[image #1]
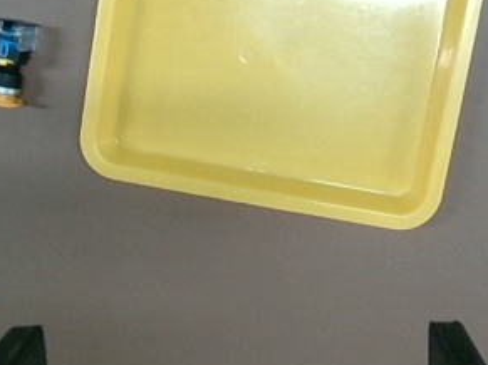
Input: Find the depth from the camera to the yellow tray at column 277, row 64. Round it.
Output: Its depth is about 59 cm.
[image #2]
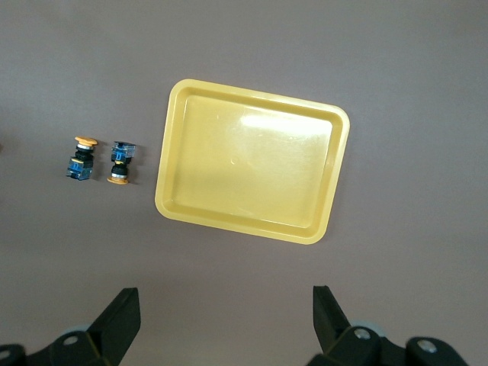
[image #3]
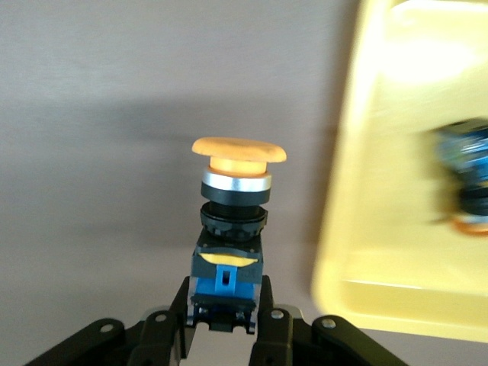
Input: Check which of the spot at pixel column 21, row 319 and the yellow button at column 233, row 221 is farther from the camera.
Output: The spot at pixel column 21, row 319 is the farther one.
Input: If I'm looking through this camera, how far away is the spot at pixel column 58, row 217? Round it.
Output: Depth: 26 cm.
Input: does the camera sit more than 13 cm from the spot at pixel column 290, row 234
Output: yes
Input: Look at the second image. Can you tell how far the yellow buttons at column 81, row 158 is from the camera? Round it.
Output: 56 cm from the camera.
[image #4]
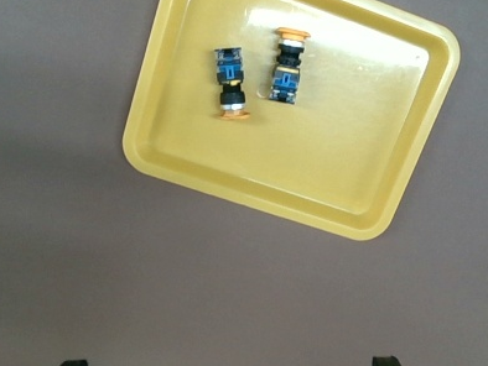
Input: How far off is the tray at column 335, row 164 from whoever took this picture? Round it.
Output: That's 58 cm.
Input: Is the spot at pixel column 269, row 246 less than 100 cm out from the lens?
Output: yes
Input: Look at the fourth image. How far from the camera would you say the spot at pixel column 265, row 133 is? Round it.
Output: Estimated at 58 cm.
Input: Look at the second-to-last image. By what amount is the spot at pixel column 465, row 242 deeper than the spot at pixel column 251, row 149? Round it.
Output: It's 13 cm deeper.
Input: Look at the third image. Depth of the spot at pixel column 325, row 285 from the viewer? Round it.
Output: 23 cm or so.
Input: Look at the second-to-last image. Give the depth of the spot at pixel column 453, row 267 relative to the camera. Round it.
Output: 25 cm, roughly.
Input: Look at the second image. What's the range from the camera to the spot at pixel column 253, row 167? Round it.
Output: Approximately 58 cm.
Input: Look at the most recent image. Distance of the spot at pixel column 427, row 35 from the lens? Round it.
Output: Looks like 52 cm.
